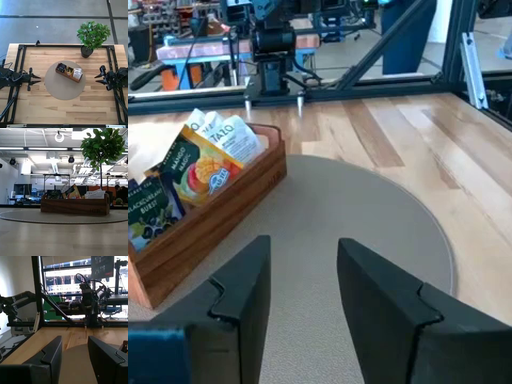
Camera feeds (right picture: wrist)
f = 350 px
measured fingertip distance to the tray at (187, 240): 8.6 inches
